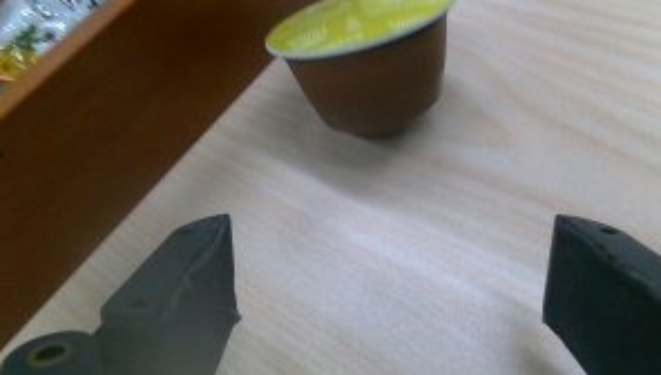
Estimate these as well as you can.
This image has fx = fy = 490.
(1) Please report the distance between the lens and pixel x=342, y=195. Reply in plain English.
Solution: Along the camera's viewing axis, pixel x=342, y=195 is 14.6 cm out.
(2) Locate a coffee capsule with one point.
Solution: x=374, y=54
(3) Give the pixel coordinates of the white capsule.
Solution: No white capsule in view, so I can't say.
